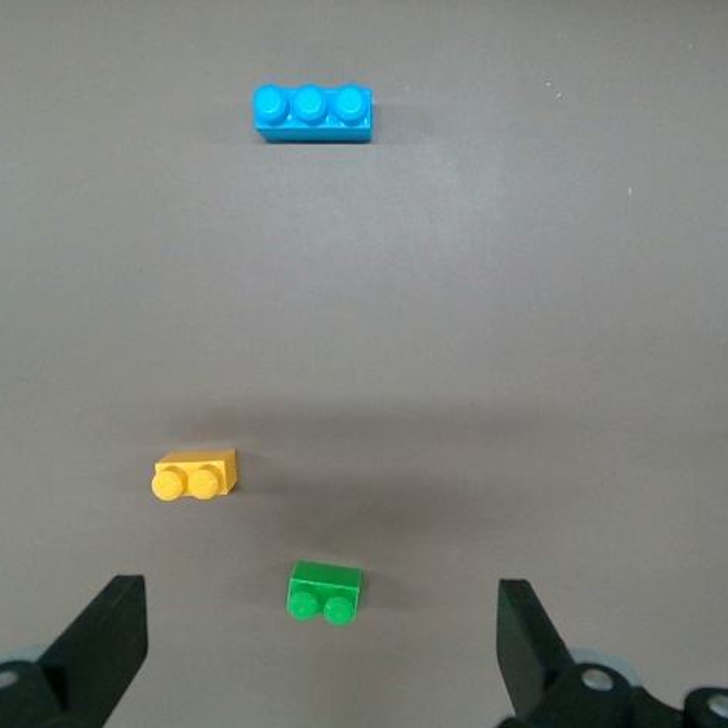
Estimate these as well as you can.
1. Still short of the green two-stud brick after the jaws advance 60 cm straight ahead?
no
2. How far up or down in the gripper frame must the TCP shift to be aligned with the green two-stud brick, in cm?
Just 17.1 cm down.
